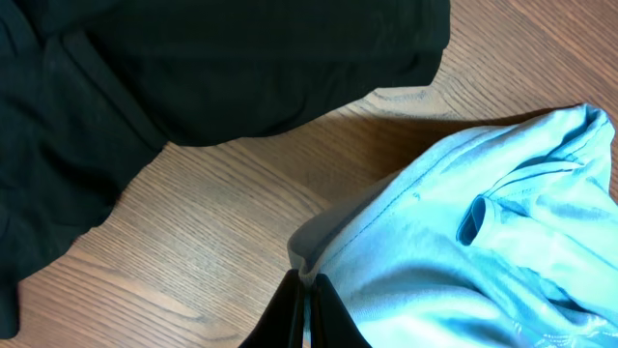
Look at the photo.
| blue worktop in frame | no |
